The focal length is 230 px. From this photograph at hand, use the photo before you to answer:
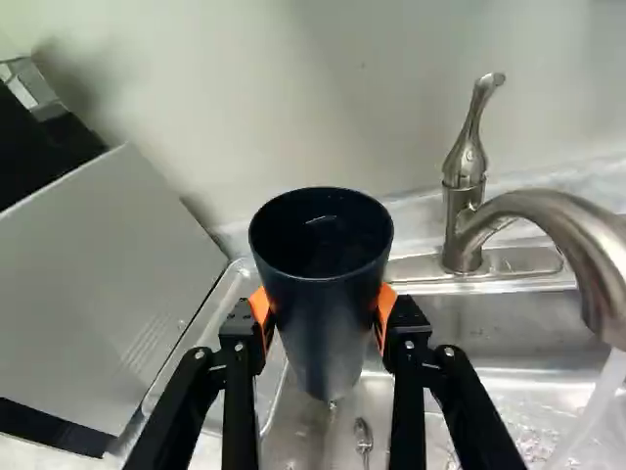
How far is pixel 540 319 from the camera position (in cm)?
34.5

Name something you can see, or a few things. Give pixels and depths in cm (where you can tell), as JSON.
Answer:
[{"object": "shallow tray", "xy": [207, 328], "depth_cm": 47.2}, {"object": "spoon", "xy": [362, 435], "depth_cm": 41.7}, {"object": "dark cup", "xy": [328, 328]}]

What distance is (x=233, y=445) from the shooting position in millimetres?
83

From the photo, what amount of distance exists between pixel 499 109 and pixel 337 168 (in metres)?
0.247

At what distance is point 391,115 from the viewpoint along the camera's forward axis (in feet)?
1.148

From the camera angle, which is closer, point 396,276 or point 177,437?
point 177,437

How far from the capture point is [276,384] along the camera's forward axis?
0.334m

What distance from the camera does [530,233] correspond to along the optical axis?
1.250 ft

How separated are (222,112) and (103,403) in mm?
466

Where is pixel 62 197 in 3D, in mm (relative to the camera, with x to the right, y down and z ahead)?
(-333, -61, 293)

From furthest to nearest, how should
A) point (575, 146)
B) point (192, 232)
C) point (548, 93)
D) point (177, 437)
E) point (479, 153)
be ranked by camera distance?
point (192, 232), point (575, 146), point (548, 93), point (479, 153), point (177, 437)

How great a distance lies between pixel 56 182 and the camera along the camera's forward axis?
288 millimetres

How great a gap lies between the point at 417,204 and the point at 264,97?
307 millimetres

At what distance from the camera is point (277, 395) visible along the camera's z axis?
0.981ft

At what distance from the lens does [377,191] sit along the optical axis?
0.439 meters

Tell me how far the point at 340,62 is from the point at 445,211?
0.251 m

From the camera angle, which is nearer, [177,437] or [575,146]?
[177,437]

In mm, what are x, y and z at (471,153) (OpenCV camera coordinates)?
(168, -102, 259)
